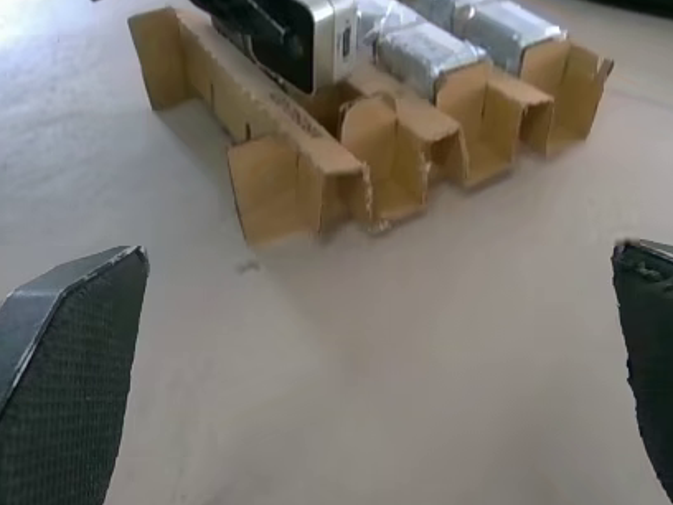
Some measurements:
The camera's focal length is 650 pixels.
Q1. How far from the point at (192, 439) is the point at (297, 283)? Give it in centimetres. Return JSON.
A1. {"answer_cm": 6.9}

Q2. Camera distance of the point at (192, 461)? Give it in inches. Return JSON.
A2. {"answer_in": 7.1}

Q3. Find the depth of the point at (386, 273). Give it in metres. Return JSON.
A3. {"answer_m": 0.234}

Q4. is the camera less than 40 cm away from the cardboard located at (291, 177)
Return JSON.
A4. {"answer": true}

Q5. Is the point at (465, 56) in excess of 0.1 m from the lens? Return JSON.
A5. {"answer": true}

